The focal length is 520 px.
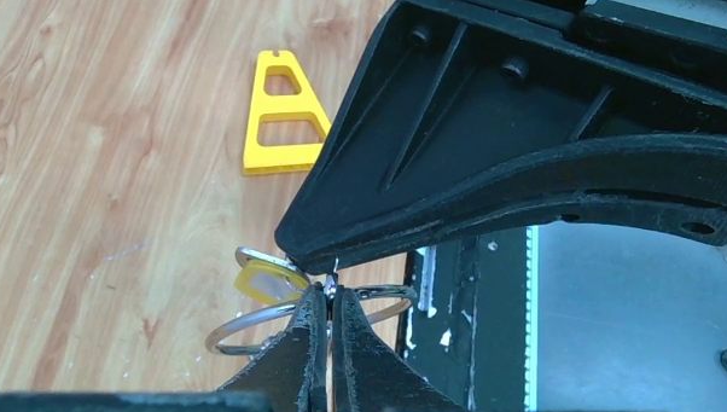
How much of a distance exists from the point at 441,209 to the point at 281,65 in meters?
0.414

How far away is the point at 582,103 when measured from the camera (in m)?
0.131

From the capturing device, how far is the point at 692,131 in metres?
0.116

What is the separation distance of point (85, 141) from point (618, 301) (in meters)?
0.531

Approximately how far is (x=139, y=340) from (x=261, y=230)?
135mm

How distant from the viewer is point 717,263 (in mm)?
595

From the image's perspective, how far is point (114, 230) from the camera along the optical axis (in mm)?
419

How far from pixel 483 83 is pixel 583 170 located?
3.7cm

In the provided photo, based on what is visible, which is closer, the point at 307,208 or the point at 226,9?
the point at 307,208

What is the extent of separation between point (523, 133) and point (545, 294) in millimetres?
416

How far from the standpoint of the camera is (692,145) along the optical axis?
107 millimetres

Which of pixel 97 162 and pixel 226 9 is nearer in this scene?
pixel 97 162

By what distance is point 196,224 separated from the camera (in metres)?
0.441

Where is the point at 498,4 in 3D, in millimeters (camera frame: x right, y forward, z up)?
(33, 135, 50)

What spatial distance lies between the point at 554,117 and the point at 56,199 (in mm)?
410

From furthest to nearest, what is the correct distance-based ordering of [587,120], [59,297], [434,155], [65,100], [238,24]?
1. [238,24]
2. [65,100]
3. [59,297]
4. [434,155]
5. [587,120]

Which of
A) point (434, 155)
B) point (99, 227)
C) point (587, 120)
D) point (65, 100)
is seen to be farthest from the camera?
point (65, 100)

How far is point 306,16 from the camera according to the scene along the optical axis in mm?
562

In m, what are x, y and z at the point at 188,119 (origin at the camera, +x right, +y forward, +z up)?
(-0.161, 0.477, 0.080)

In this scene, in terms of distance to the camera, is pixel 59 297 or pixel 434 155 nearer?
pixel 434 155

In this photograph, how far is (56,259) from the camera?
0.396 m

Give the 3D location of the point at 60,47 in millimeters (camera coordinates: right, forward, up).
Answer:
(-276, 466, 144)

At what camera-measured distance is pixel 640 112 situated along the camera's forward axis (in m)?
0.122
